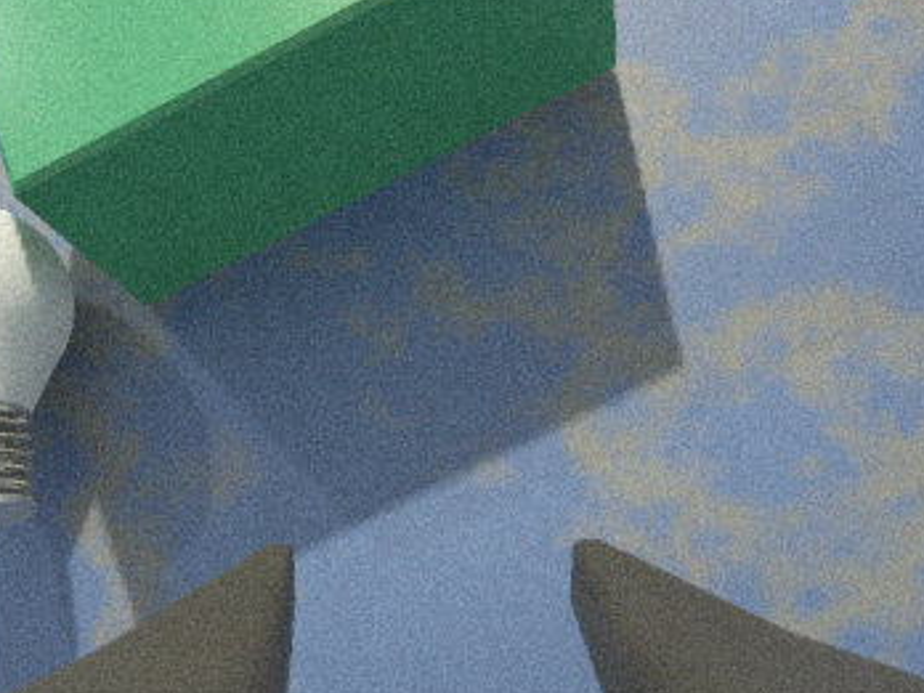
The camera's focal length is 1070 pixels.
sideways move needed to align with the block @ 296,6?
-> Left by 19 mm.
depth from camera for the block @ 296,6
A. 297 mm
B. 154 mm
-> B.
Tell me the sideways offset of pixel 789,147 relative to the end effector.
A. left by 63 mm
B. right by 63 mm
-> B.
Along the approach axis only, how far from the fingertips to pixel 789,147?
A. 57 mm
B. 116 mm
-> A.
